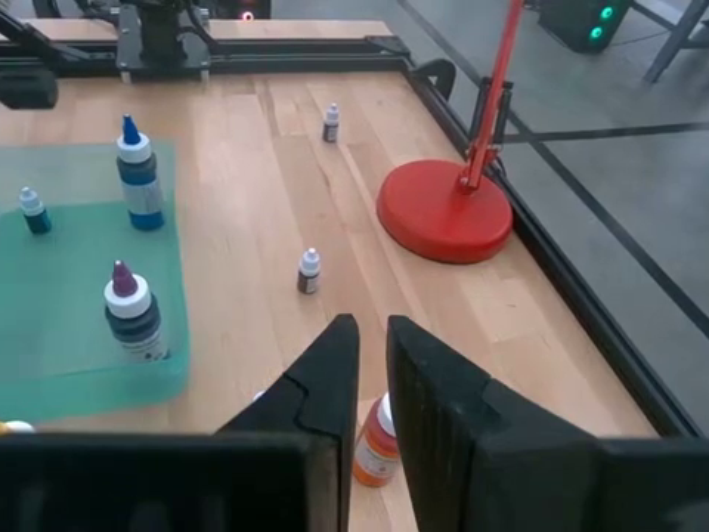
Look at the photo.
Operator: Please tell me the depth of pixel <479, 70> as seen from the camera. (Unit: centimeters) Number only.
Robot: 298.8
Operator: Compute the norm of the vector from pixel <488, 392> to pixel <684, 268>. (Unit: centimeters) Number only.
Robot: 240.5
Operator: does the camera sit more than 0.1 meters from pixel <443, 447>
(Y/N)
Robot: N.
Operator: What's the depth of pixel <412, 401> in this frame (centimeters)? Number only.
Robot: 8.4
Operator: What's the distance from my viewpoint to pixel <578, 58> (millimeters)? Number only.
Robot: 3441
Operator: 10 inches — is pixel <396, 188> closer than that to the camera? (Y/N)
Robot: N.
